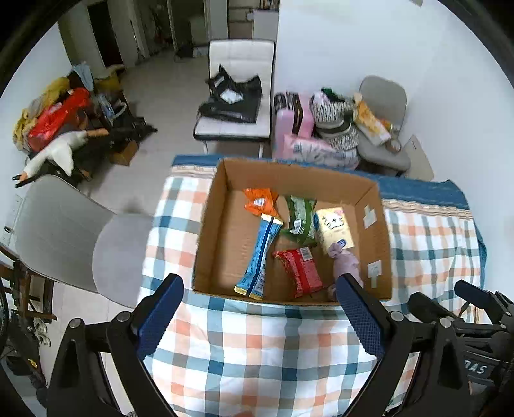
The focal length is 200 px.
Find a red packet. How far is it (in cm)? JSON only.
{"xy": [299, 271], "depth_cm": 35.4}
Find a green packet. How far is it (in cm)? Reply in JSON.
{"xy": [300, 218], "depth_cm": 38.0}
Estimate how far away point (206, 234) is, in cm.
33.1
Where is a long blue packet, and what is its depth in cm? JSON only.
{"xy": [259, 257], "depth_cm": 31.1}
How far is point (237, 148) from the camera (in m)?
1.463
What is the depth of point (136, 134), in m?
1.354
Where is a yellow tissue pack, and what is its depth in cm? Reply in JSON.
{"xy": [334, 228], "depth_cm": 37.5}
